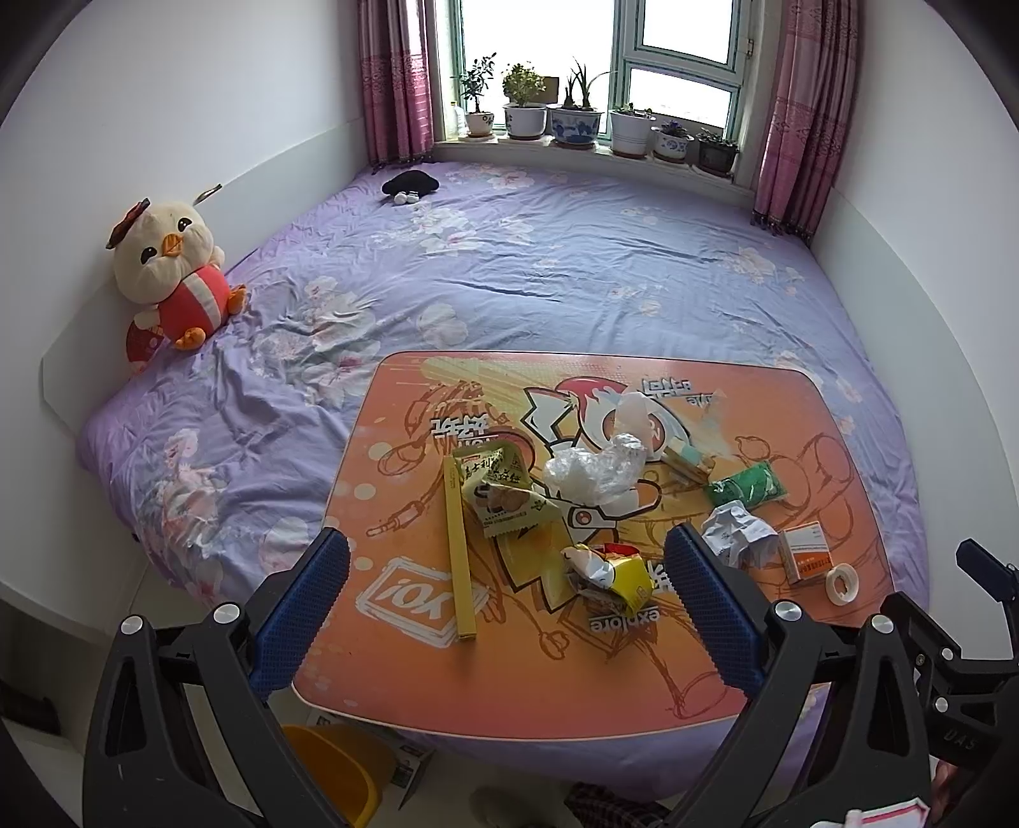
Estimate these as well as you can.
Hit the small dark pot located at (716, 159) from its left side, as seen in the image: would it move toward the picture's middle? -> No
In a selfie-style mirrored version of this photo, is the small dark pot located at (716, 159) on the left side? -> Yes
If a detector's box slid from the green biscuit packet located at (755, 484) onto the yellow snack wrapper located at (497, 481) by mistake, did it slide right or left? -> Left
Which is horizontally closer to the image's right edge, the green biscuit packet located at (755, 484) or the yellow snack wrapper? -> The green biscuit packet
